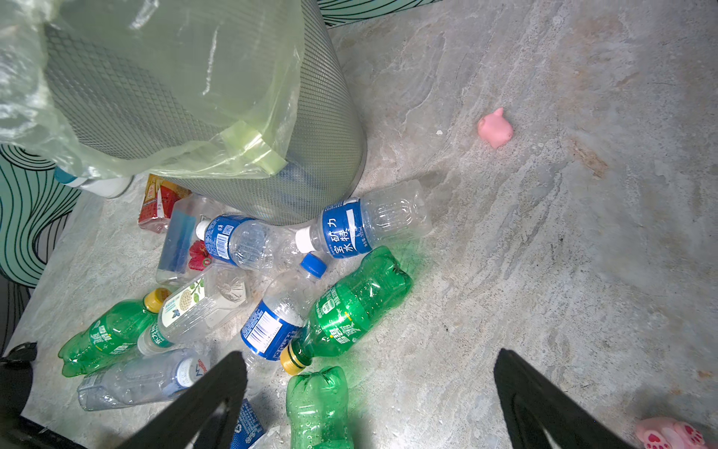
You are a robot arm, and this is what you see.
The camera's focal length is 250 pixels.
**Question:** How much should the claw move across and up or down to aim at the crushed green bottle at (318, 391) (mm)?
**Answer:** Left: 48mm; down: 165mm.

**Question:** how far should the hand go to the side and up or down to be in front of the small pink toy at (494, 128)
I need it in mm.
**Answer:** Right: 154mm; up: 43mm.

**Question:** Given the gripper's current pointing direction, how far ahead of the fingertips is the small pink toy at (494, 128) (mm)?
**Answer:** 254mm.

